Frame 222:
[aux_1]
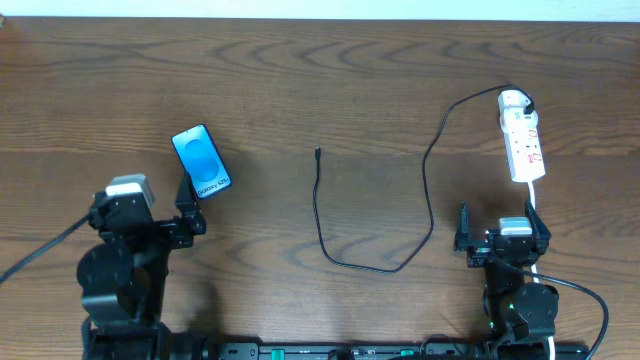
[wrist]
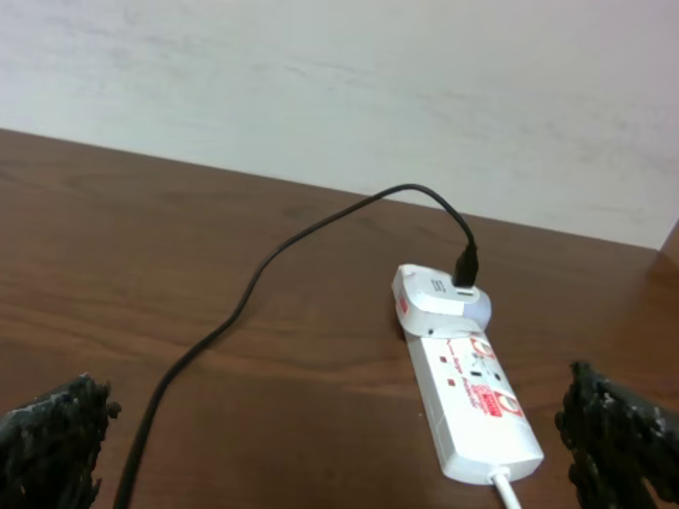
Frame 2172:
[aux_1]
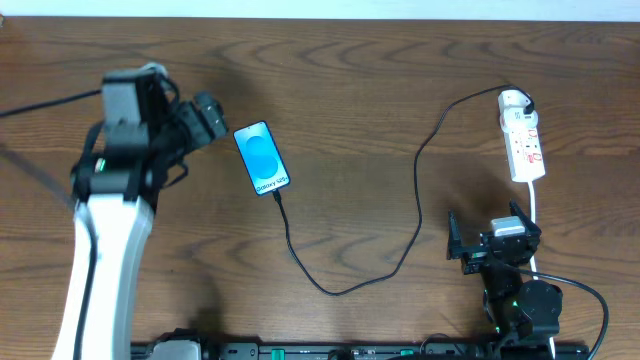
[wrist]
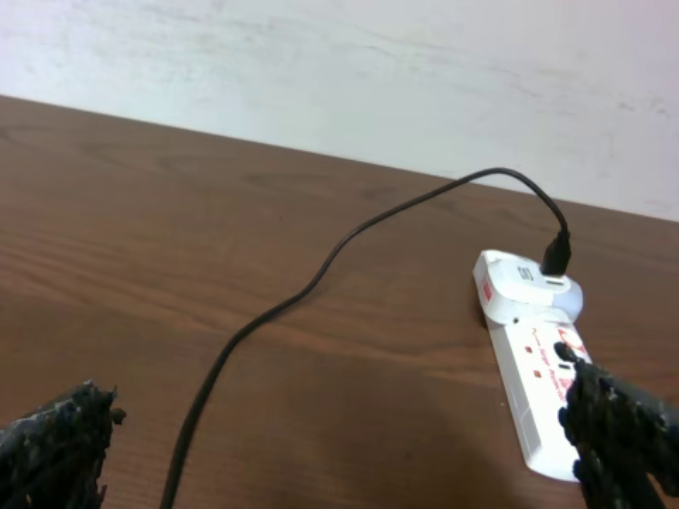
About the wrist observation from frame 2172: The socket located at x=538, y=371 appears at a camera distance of 30.8 centimetres.
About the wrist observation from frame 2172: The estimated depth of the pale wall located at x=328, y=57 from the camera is 54.7 centimetres.
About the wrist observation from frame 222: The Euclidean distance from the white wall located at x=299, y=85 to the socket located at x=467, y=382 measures 39.6 centimetres.
